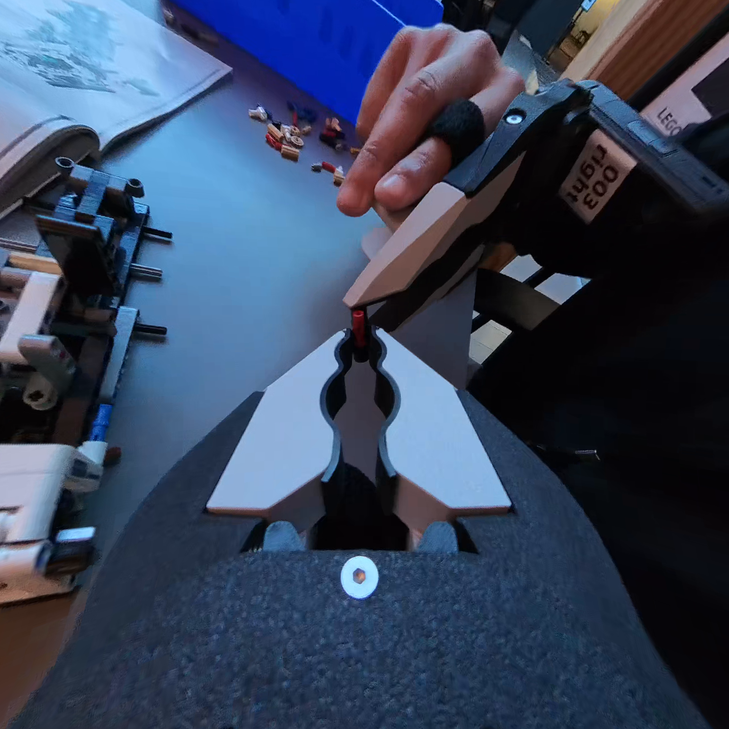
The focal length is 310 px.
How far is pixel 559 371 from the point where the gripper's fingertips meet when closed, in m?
0.23

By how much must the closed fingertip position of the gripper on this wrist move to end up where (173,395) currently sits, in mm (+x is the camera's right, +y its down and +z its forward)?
(-102, 31, 11)

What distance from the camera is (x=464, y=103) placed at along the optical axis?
13.3 centimetres

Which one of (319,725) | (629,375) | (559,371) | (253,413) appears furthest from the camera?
(559,371)

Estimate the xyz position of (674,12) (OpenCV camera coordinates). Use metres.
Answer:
(0.469, -0.532, 0.462)

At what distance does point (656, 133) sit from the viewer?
0.15 metres

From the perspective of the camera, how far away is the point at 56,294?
121 mm

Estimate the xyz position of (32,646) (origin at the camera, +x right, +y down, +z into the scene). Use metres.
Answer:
(-0.118, 0.101, 0.109)

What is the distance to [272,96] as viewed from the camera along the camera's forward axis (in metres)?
0.33

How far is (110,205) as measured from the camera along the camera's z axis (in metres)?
0.18

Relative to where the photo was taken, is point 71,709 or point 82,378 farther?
point 82,378

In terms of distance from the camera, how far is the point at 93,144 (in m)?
0.20

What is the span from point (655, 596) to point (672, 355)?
15.9cm

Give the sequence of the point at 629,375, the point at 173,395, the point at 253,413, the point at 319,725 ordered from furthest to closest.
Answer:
the point at 629,375, the point at 173,395, the point at 253,413, the point at 319,725

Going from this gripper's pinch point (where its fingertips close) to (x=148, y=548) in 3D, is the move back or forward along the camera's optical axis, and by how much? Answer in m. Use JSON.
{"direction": "back", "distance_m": 0.096}

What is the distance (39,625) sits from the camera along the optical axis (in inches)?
4.40

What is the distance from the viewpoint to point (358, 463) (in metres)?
0.19

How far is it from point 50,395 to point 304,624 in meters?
0.14

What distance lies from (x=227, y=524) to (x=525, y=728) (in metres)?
0.05

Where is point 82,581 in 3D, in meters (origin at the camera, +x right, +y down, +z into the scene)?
(-0.111, 0.086, 0.121)

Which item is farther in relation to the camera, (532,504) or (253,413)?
(253,413)

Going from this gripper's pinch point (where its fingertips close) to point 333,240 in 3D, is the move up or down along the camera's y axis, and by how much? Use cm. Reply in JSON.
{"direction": "up", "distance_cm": 9.5}

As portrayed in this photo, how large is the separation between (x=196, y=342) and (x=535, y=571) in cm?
18.8

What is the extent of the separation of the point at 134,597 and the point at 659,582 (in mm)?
279

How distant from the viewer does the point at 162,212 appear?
209 millimetres

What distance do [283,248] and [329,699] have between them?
0.817 ft

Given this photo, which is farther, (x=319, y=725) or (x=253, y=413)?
(x=253, y=413)
